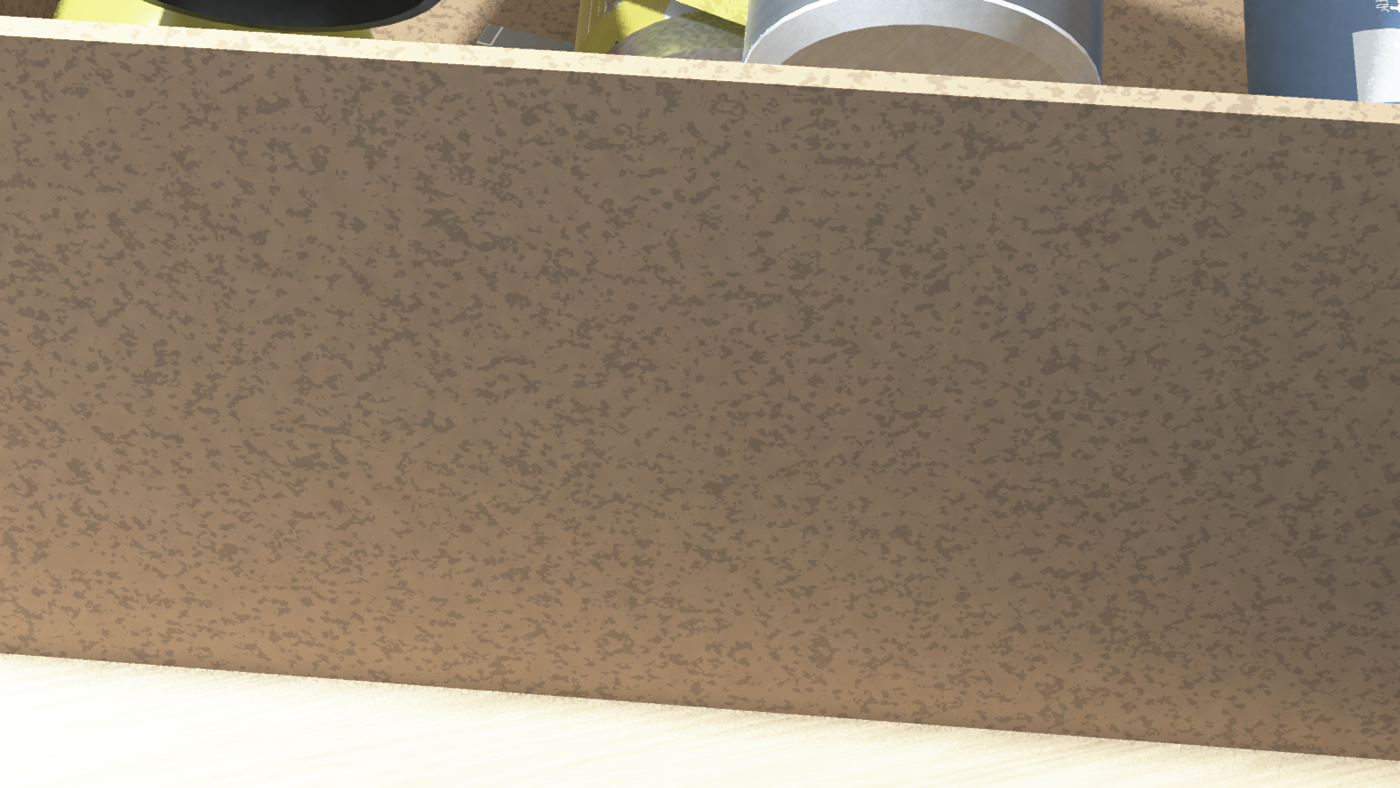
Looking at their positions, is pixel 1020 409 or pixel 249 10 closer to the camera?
pixel 1020 409

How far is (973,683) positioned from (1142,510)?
6.3 cm

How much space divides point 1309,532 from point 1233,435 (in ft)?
0.101

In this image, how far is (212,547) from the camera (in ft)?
1.802

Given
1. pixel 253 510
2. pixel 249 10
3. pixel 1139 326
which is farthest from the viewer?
pixel 249 10

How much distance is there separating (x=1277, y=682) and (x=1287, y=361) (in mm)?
92

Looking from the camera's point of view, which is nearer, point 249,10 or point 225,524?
point 225,524

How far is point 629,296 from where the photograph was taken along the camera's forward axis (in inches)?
19.18

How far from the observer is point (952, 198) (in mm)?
463

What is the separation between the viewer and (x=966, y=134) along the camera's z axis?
17.83 inches

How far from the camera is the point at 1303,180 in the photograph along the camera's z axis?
1.487 ft

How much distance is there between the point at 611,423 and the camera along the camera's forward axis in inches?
20.15

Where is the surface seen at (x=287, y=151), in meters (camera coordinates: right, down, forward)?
(-0.071, -0.041, 0.470)

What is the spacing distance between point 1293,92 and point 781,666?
0.515 ft

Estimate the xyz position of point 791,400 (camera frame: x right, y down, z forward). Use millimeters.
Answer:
(17, 1, 503)

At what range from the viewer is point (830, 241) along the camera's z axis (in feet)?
1.552

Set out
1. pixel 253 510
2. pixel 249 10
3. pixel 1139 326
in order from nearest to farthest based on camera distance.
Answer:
1. pixel 1139 326
2. pixel 253 510
3. pixel 249 10

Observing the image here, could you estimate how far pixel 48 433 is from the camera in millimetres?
529

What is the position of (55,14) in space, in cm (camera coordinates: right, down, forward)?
(-14.7, -8.6, 62.4)

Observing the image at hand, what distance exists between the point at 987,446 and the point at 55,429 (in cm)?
17.8

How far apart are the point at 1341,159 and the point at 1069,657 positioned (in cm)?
13.9

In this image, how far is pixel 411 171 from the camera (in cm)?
47.0

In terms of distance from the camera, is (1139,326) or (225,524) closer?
(1139,326)
